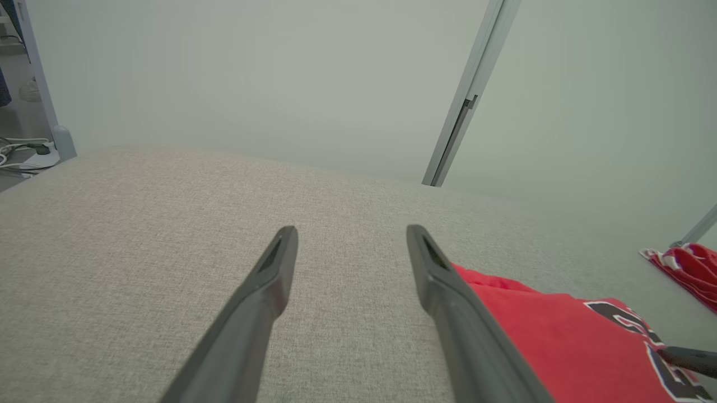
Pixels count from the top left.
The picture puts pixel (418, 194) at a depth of forty-two centimetres.
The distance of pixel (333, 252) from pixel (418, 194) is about twenty centimetres.
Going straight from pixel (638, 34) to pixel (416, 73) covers fifty-two centimetres.
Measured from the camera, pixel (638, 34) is fifty-nine centimetres away.
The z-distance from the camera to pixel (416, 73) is sixty-one centimetres.
